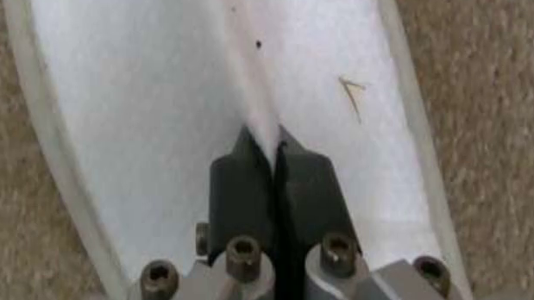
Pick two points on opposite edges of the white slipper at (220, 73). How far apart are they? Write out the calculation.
True size ≈ 12.5 cm
Edges: (33, 120), (401, 28)
Size in pixels = √((401 − 33)² + (120 − 28)²) = 379 px
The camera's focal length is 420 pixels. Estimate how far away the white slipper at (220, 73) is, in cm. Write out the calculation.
Depth = focal length × true size / size in pixels = 420 × 12.5 / 379 = 13.9 cm
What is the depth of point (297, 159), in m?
0.118
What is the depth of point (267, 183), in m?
0.116
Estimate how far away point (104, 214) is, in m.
0.141
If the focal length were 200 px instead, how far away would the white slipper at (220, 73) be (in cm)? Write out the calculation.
Depth = focal length × true size / size in pixels = 200 × 12.5 / 379 = 6.6 cm
